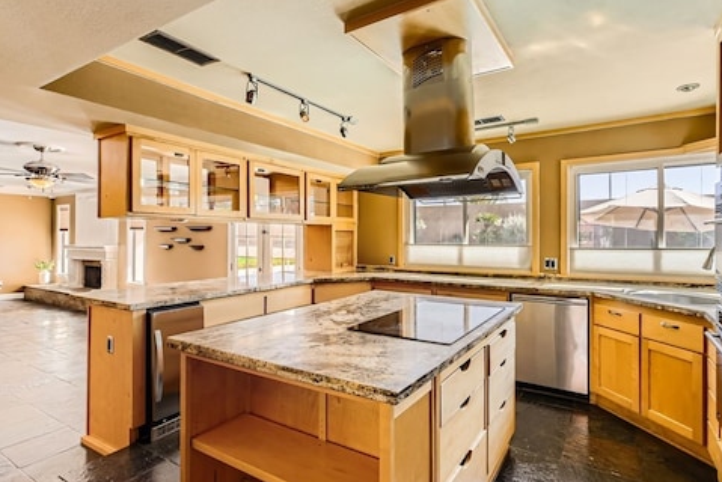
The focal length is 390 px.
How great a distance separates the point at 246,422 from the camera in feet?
5.77

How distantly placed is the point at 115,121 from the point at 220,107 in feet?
2.41

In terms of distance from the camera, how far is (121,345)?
255 centimetres

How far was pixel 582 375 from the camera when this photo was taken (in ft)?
10.0

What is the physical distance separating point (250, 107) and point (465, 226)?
256 cm

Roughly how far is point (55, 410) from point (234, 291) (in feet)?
5.49

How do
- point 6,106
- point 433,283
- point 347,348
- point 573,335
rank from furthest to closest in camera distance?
point 433,283, point 573,335, point 6,106, point 347,348

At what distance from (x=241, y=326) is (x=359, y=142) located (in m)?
3.12

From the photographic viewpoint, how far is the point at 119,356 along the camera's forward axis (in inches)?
101

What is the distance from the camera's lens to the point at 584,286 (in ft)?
10.6

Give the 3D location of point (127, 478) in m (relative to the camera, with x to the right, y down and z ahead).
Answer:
(-1.28, 1.31, 2.25)

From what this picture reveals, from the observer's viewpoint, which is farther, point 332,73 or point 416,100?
point 332,73

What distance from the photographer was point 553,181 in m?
3.80

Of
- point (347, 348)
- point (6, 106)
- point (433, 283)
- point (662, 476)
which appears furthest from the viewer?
point (433, 283)

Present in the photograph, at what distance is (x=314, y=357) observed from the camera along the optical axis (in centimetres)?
137

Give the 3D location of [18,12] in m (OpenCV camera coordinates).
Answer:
(-1.20, -0.81, 1.44)

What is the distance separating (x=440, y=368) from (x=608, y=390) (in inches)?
93.0

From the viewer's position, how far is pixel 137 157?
2954 mm

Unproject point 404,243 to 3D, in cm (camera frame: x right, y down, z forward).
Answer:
(56, 3, 478)

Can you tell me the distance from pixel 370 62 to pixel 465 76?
0.67 m

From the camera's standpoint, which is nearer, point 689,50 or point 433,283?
point 689,50

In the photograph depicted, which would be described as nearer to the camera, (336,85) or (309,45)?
(309,45)

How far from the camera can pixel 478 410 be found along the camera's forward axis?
5.80 feet
